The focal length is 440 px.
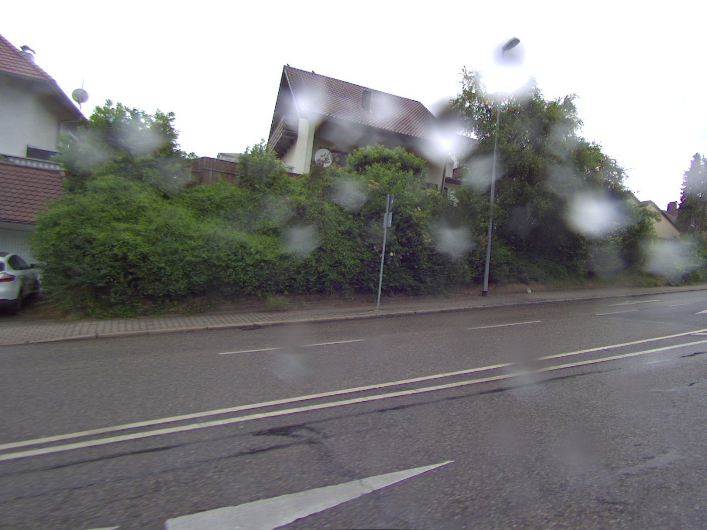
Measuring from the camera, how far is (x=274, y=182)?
51.1 feet

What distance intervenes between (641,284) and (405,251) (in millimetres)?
19697

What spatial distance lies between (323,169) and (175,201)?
4.83 metres

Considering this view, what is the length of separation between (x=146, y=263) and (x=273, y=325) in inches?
148

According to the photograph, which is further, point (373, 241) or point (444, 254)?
point (444, 254)

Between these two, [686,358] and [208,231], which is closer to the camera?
[686,358]

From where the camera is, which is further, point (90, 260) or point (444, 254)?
point (444, 254)

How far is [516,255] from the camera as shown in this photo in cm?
2115

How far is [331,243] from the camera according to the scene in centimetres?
1440

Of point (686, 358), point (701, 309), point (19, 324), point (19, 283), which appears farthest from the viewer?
point (701, 309)

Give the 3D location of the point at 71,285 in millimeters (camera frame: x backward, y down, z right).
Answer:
(-11783, 529, -7283)

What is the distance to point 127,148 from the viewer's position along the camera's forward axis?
46.3 feet

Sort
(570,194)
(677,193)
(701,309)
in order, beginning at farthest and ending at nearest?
(677,193), (570,194), (701,309)

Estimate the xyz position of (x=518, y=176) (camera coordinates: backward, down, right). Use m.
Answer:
(-19.04, -3.81, 7.40)

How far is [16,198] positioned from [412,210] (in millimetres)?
12650

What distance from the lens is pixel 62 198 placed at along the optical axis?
13.3 metres

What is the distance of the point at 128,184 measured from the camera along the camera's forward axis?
12.9m

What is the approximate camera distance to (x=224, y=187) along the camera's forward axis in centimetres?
1512

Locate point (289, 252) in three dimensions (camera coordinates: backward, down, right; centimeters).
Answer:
(-1380, -38, -200)

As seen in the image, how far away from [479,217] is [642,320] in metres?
7.44

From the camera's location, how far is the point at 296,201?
45.1 feet

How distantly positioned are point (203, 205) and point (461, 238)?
9.77 metres

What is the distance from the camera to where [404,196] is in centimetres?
1585
